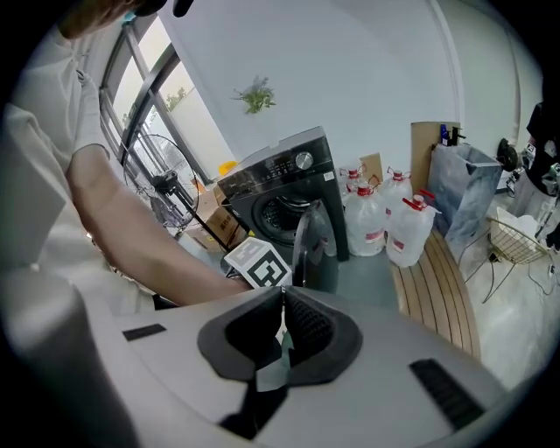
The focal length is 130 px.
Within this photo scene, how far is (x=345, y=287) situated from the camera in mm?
794

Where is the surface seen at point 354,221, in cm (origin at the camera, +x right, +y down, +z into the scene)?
(40.8, -1.2, 69.9)

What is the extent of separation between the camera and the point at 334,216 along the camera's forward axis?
2.091ft

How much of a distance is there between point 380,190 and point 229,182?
1.021 m

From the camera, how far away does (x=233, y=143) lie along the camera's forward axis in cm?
116.1

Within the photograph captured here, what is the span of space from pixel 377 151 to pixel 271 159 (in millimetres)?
1035

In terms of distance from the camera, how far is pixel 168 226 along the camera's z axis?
254.2 centimetres

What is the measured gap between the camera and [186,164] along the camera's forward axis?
1756 mm

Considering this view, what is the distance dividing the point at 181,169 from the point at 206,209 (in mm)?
1028

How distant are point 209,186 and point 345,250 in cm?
182.4

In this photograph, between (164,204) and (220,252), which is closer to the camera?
(220,252)

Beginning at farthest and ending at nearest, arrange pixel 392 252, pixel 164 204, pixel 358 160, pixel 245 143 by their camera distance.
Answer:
pixel 164 204 > pixel 245 143 > pixel 358 160 > pixel 392 252

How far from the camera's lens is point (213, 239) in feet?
4.741

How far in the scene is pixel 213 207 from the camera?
1584 mm

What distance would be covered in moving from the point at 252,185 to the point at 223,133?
0.978m

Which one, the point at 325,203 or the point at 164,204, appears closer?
the point at 325,203

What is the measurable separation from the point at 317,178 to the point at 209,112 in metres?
1.316

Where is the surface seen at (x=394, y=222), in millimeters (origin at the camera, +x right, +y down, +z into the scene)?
(702, -8, 693)

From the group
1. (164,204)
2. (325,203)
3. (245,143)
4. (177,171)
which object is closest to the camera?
(325,203)

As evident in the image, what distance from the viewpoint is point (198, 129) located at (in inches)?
54.25

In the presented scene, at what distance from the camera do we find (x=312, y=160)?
0.465 meters

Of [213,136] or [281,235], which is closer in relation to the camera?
[281,235]

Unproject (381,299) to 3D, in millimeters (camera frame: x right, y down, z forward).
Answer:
(609, 467, 637)
